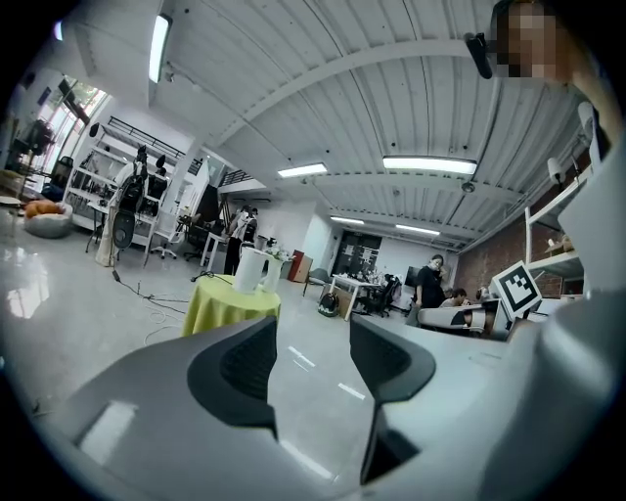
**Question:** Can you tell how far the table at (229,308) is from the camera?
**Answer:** around 580mm

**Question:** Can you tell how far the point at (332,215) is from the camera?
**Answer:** around 5014mm

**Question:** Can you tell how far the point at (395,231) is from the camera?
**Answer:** around 4678mm

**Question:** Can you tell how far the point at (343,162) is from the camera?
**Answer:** around 2598mm

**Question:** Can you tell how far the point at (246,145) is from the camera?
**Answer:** around 2758mm

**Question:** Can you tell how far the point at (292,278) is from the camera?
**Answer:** around 4585mm

